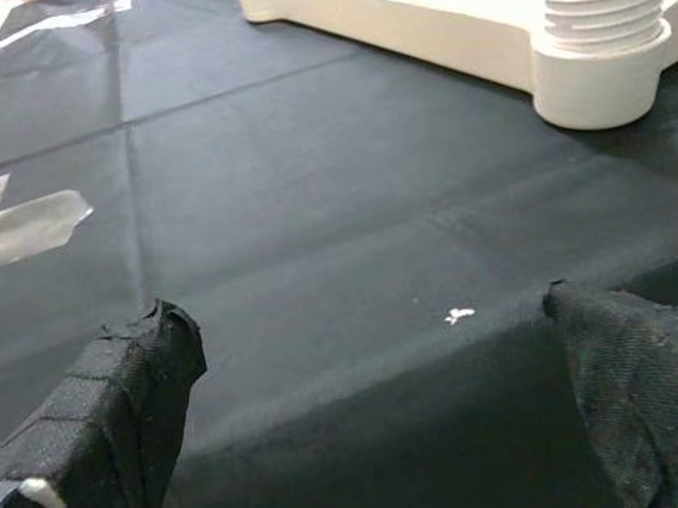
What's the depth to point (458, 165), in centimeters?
It's about 24.6 cm away.

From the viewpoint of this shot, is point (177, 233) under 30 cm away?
yes

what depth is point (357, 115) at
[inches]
I'd estimate 12.2 in.

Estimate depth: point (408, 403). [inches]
Close to 6.5 in.

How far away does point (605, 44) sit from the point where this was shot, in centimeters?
Roughly 22.7 cm from the viewpoint.

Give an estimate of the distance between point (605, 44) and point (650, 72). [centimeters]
That's roughly 2.2 cm.

